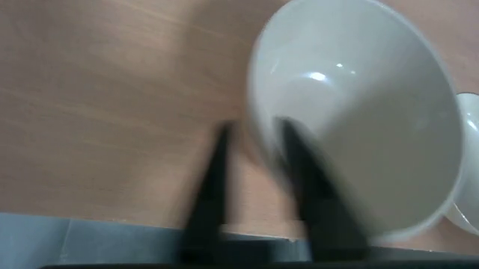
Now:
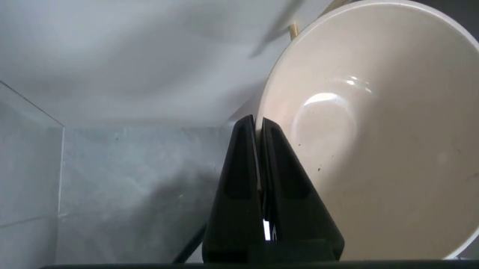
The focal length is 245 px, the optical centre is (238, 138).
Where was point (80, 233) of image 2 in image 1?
out of view
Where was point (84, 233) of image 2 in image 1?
out of view
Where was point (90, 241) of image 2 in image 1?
out of view
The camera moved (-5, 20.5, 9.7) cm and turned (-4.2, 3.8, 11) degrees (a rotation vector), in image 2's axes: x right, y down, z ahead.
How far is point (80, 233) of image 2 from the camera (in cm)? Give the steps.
Match in image 1: out of view, so can't triangulate
Depth ≈ 64.1 cm
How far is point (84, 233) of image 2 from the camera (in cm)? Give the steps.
Match in image 1: out of view, so can't triangulate
Depth ≈ 64.6 cm
